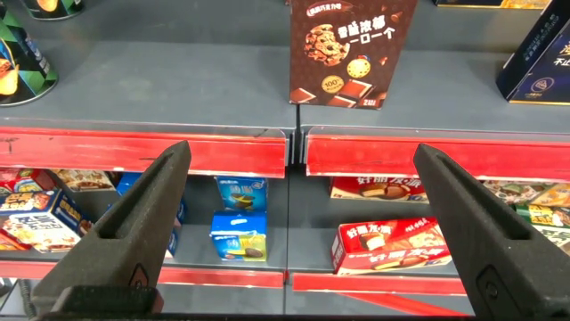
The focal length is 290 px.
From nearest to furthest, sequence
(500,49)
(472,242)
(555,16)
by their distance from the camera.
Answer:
(472,242), (555,16), (500,49)

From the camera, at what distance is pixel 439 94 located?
0.300 m

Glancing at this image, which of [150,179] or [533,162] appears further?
[533,162]

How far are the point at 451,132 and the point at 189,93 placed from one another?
0.851ft

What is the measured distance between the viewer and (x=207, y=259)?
568 mm

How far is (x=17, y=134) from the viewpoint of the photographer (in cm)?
27.0

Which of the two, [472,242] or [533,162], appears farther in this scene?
[533,162]

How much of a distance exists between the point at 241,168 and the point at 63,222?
0.421 meters

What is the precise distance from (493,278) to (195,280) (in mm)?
592

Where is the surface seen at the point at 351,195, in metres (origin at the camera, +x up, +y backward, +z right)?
(-0.083, -0.664, 0.152)

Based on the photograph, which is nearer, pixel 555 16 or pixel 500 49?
pixel 555 16

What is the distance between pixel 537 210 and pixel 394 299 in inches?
17.87

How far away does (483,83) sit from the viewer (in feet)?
1.013

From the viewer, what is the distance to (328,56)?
0.259 meters

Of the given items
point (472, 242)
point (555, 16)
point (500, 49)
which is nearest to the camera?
point (472, 242)

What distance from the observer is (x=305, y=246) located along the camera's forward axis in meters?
0.604

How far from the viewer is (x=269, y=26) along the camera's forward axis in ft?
1.280

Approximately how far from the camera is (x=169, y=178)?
99 mm

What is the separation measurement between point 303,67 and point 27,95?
0.273 m

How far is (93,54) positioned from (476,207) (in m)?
0.401

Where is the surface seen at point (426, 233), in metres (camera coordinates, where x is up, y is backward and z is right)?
(-0.130, -0.511, 0.249)

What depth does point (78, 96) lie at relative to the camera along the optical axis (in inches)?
11.66

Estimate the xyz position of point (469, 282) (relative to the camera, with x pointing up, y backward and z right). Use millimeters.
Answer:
(-37, -88, 56)
